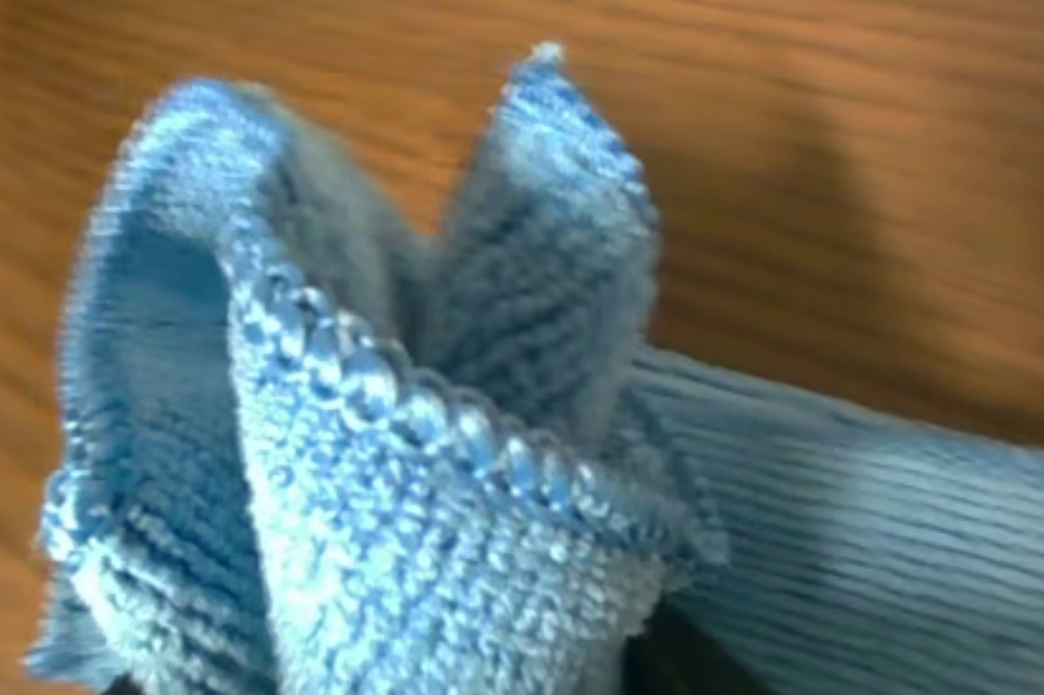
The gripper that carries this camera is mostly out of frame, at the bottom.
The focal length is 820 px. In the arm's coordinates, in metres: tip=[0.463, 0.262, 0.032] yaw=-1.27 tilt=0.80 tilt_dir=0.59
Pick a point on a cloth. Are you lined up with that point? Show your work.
Cloth: at (398, 483)
Spot straight below the gripper: (420, 664)
Offset right in the picture ≈ 0.009 m (measured parallel to the ground, though from here the point appears left of the landing spot)
Offset up in the picture ≈ 0.015 m
Picture right, in the arm's axes = (cos(yaw), sin(yaw)) = (cos(-1.27), sin(-1.27)) = (0.296, -0.955)
Picture up, in the arm's axes = (-sin(yaw), cos(yaw)) = (0.955, 0.296)
Move = offset right × picture right + offset up × picture up = 0.009 × (0.296, -0.955) + 0.015 × (0.955, 0.296) = (0.017, -0.004) m
Goal = tip + move = (0.463, 0.262) + (0.017, -0.004) = (0.480, 0.258) m
Length of the move = √(0.017² + (-0.004)²) = 0.017 m
Lined up (within 0.02 m)? 0.017 < 0.02, so yes
